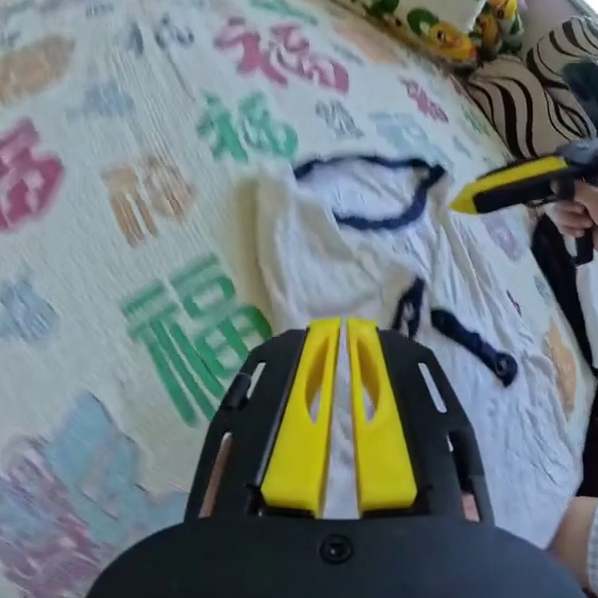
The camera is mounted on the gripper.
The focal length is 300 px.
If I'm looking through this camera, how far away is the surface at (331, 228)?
250 mm
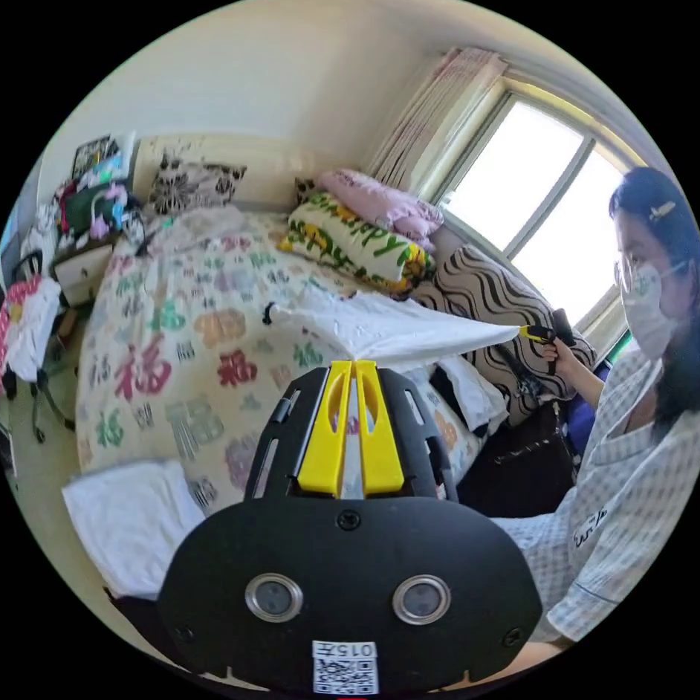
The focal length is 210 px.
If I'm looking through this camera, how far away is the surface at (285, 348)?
653 mm
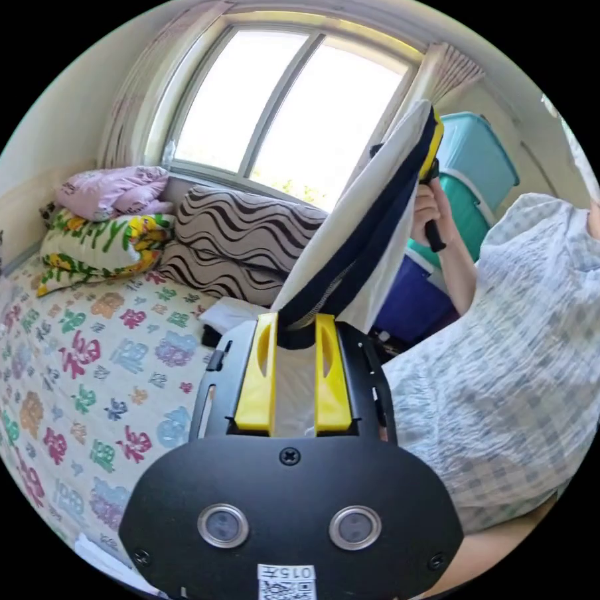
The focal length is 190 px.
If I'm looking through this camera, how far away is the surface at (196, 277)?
898 mm
